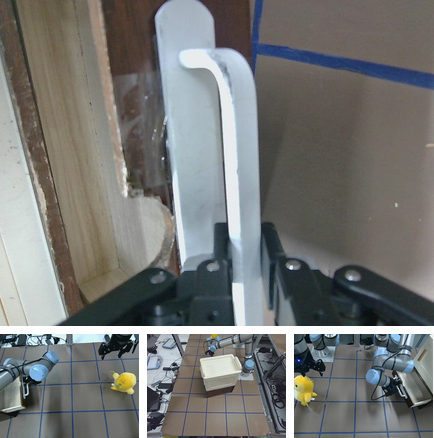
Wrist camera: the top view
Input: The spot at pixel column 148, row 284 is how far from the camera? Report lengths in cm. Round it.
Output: around 10 centimetres
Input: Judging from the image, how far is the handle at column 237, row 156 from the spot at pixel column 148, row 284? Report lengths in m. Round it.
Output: around 0.06 metres
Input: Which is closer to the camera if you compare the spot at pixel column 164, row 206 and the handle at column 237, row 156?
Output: the handle at column 237, row 156
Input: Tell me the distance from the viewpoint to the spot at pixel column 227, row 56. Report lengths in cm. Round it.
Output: around 12 centimetres
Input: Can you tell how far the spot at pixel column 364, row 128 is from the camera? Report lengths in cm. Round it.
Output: around 25 centimetres
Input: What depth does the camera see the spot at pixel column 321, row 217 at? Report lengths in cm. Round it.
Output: around 30 centimetres
